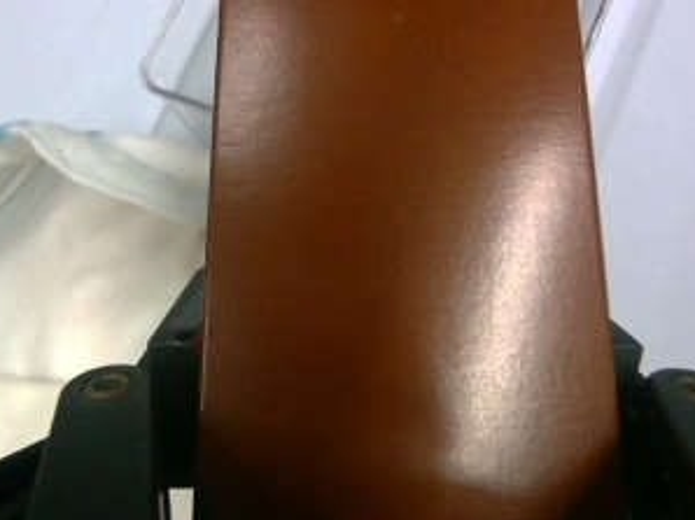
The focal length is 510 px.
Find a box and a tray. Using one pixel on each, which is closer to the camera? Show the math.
Box: at (399, 280), depth ≈ 7.3 cm
Tray: at (162, 89), depth ≈ 27.4 cm
Depths: 7.3 < 27.4
Closer: box
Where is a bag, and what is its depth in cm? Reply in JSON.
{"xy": [5, 315], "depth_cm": 22.8}
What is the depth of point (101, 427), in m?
0.064
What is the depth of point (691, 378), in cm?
7.1
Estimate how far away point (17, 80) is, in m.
0.292
